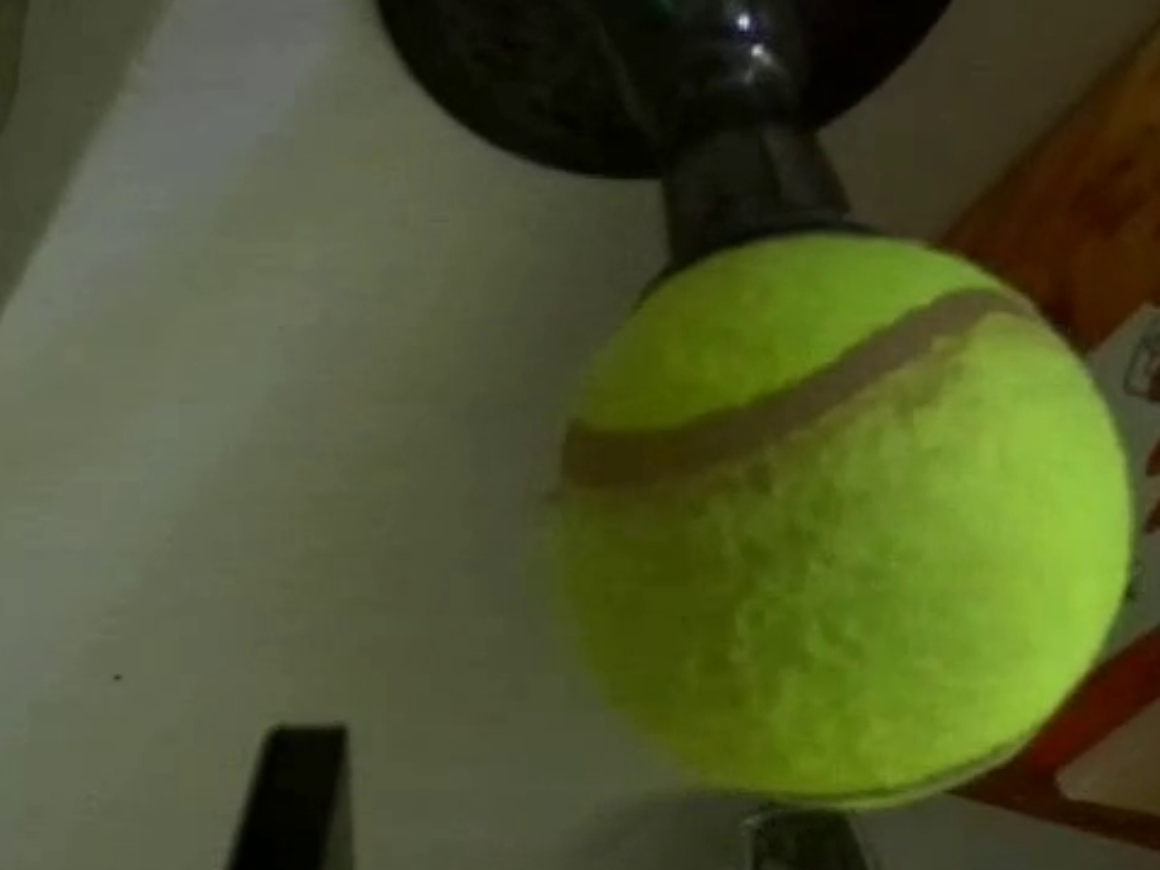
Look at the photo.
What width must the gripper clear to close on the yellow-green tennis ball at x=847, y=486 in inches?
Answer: 2.3 in
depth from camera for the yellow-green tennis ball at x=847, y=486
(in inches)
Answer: 6.7 in
